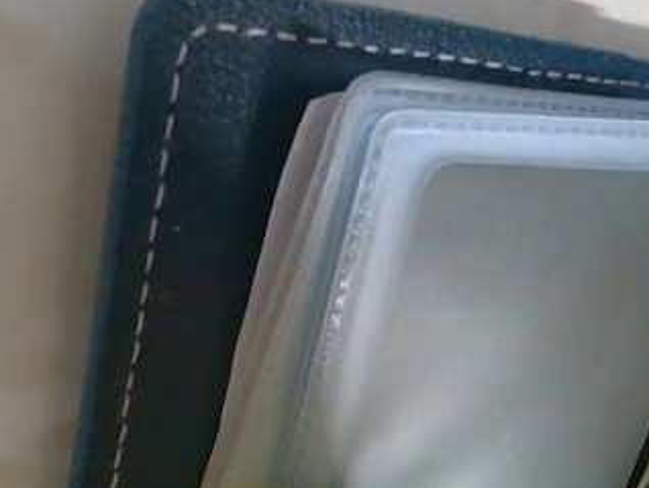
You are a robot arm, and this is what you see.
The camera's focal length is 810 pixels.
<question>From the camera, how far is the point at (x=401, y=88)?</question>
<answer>77 millimetres</answer>
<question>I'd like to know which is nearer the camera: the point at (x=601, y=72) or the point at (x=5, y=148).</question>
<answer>The point at (x=5, y=148)</answer>
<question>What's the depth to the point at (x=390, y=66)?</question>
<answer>78 millimetres</answer>
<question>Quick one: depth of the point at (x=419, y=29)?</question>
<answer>77 millimetres</answer>
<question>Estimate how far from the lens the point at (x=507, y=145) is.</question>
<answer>86 millimetres</answer>
